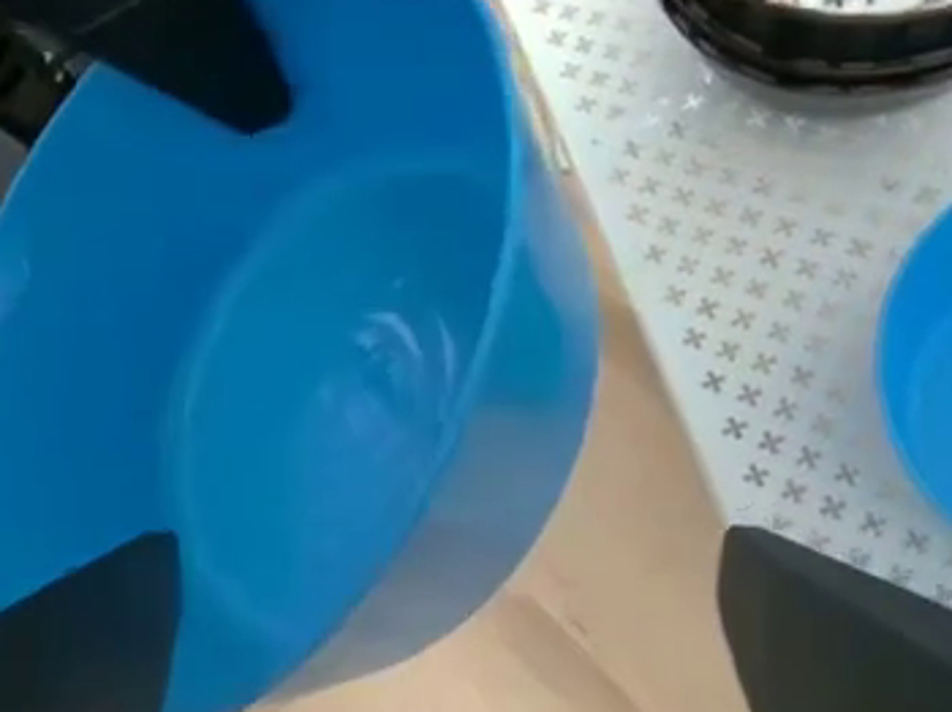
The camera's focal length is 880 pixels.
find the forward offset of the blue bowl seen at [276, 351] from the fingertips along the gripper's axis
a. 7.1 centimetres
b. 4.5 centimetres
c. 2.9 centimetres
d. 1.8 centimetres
a.
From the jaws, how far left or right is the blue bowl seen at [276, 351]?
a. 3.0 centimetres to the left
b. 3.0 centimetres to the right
a.
